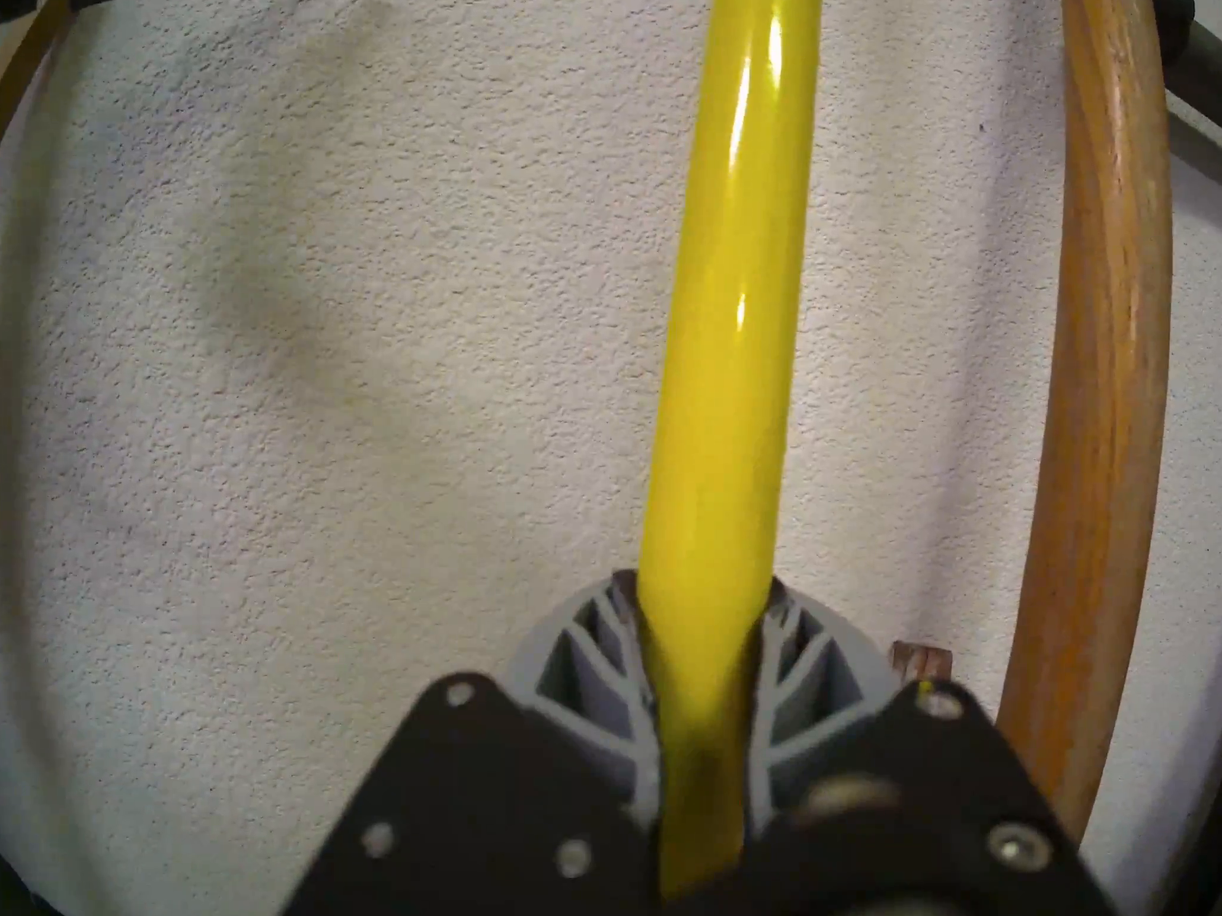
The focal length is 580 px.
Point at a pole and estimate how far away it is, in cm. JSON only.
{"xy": [733, 306], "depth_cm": 10.6}
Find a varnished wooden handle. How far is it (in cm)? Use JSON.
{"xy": [1094, 341], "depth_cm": 15.8}
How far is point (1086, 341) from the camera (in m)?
0.161
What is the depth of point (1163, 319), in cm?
15.4
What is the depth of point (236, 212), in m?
0.175
